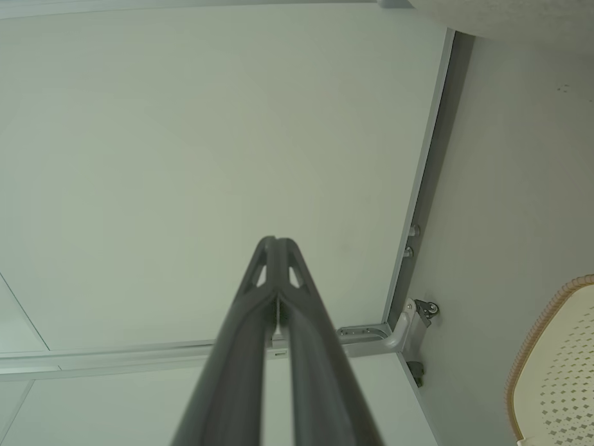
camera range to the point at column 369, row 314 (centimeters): 110.7
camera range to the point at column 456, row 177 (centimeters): 81.0
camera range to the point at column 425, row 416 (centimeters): 85.9
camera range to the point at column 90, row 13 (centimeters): 55.2
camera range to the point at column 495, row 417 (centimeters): 73.4
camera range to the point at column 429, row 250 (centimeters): 94.8
